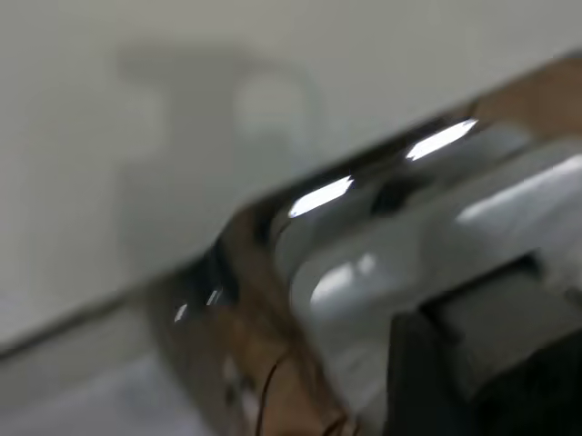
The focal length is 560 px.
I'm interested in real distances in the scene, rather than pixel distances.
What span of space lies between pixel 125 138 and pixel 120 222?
0.221 ft

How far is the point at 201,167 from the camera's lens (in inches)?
17.43

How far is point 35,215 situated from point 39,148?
0.171 feet

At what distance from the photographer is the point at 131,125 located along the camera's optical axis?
16.68 inches

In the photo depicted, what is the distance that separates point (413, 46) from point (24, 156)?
310 millimetres

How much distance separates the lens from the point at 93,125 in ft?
1.373

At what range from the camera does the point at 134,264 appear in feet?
1.493

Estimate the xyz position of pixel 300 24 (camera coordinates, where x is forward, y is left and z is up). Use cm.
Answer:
(42.7, -0.3, 15.4)

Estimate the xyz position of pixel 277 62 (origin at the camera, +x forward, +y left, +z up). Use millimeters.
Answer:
(432, 15, 126)

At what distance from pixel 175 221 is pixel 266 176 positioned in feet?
0.269

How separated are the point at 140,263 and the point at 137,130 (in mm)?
109

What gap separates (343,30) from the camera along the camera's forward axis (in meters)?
0.435

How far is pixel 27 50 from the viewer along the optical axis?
0.396m

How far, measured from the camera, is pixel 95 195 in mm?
433

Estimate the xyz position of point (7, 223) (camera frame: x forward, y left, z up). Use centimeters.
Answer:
(42.7, 21.9, 0.1)

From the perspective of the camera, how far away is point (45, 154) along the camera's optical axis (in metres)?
0.418

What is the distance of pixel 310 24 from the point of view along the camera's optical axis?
0.429 m

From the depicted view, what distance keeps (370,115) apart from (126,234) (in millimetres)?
219
